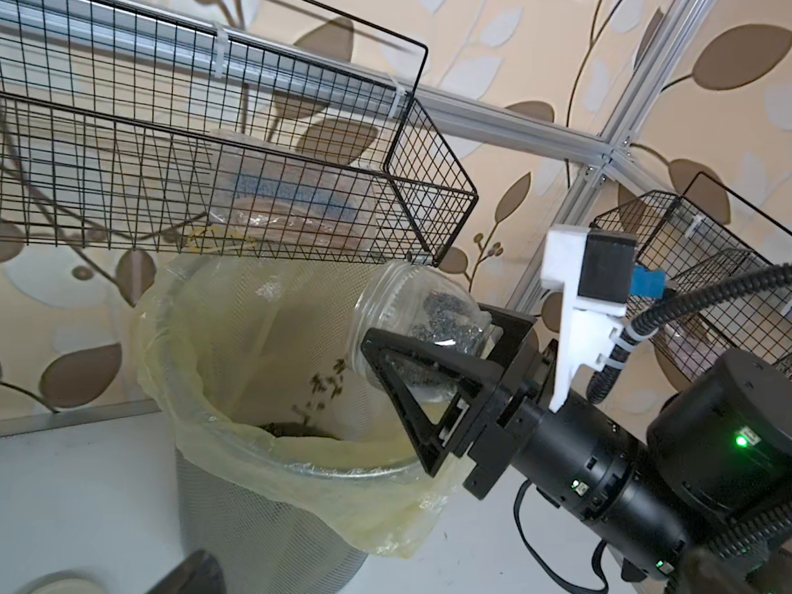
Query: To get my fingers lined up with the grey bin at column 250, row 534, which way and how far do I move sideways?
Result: The left/right gap between the gripper fingers and the grey bin at column 250, row 534 measures 6.5 inches left.
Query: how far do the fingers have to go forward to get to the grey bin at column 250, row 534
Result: The approach-axis offset between the TCP and the grey bin at column 250, row 534 is 7.8 inches.
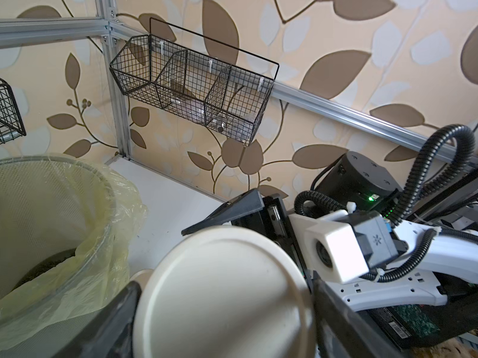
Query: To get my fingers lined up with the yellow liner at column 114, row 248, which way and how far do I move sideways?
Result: The left/right gap between the gripper fingers and the yellow liner at column 114, row 248 measures 6.4 inches left.
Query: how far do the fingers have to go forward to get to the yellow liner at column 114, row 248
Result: The approach-axis offset between the TCP and the yellow liner at column 114, row 248 is 6.0 inches.
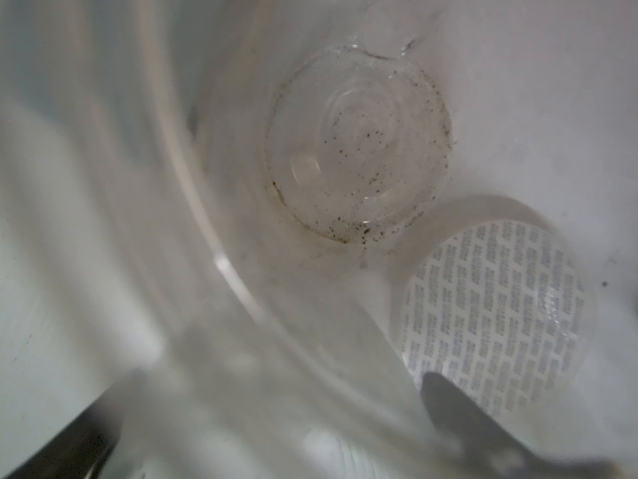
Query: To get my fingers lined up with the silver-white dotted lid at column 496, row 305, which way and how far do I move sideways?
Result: The left/right gap between the gripper fingers and the silver-white dotted lid at column 496, row 305 measures 3.7 inches right.
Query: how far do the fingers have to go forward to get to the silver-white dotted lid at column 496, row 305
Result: The approach-axis offset between the TCP and the silver-white dotted lid at column 496, row 305 is 1.4 inches.
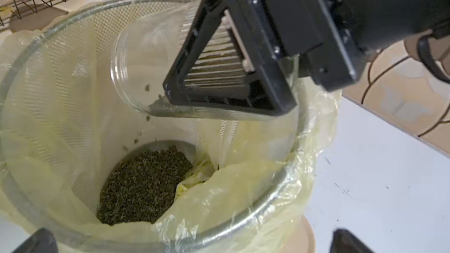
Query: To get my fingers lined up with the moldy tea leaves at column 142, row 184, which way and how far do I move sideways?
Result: The left/right gap between the gripper fingers and the moldy tea leaves at column 142, row 184 measures 3.3 inches left.
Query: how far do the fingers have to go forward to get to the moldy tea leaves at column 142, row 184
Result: The approach-axis offset between the TCP and the moldy tea leaves at column 142, row 184 is 10.7 inches.
